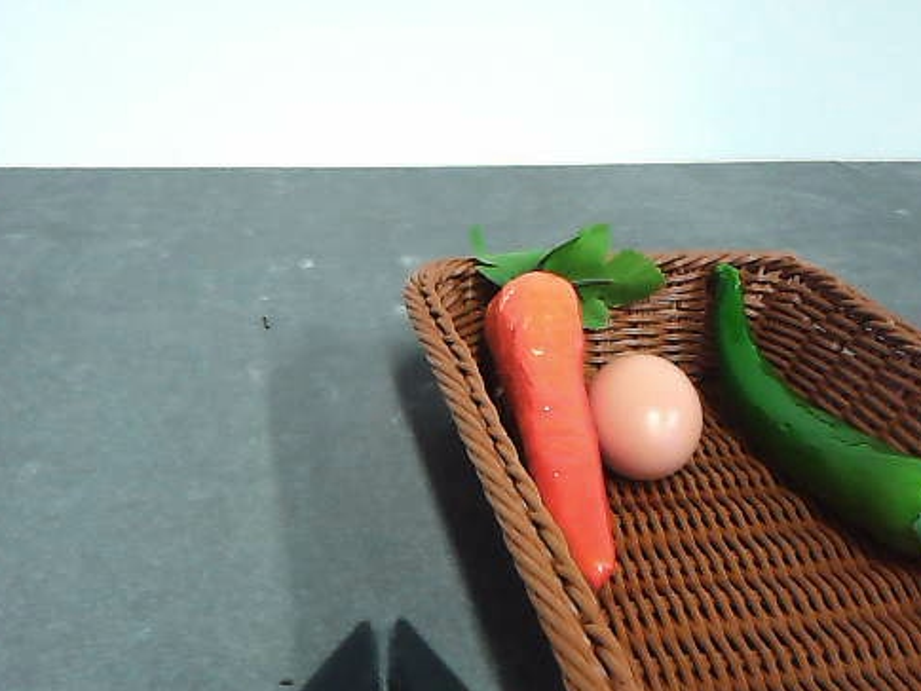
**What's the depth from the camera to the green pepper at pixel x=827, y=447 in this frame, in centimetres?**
I'd say 31.9 cm.

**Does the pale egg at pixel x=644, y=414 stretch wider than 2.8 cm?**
Yes.

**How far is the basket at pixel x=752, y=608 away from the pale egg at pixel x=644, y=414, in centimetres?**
~7.7 cm

